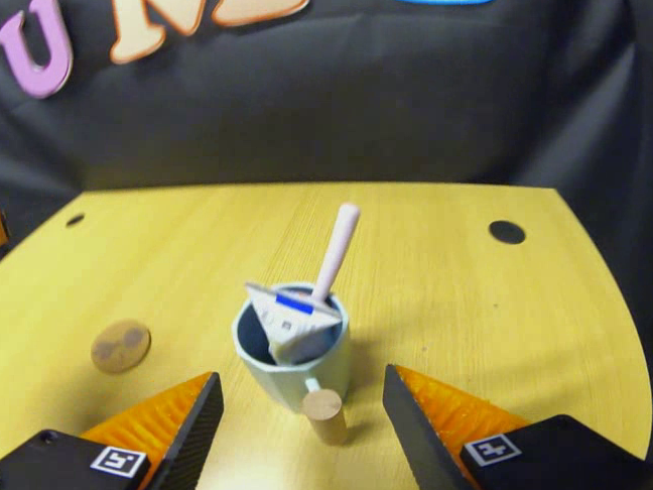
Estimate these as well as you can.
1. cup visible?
yes
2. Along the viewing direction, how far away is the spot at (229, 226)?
47.4 centimetres
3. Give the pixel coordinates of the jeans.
no jeans visible
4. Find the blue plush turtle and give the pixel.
not visible
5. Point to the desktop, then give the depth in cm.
(511, 320), 27.1 centimetres
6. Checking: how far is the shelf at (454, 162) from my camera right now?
not visible
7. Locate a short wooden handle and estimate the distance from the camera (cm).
(322, 410), 14.3 centimetres
